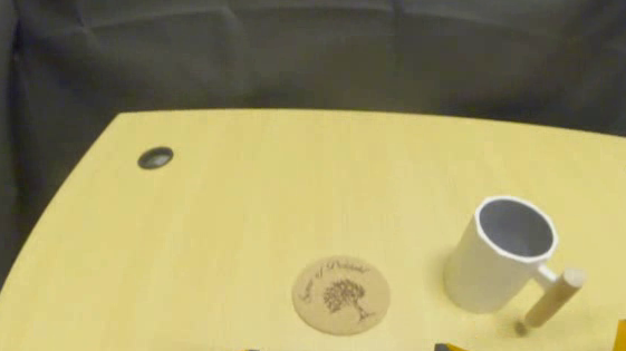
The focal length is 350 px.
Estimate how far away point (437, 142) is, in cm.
59.6
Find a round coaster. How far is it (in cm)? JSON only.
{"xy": [343, 289], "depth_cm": 34.6}
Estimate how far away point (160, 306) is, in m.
0.302
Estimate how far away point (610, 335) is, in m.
0.303
